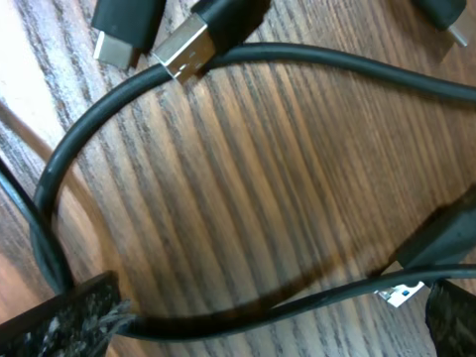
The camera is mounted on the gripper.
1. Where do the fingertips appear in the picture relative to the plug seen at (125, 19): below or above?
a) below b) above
a) below
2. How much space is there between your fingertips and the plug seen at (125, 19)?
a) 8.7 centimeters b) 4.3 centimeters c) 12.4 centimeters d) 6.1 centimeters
a) 8.7 centimeters
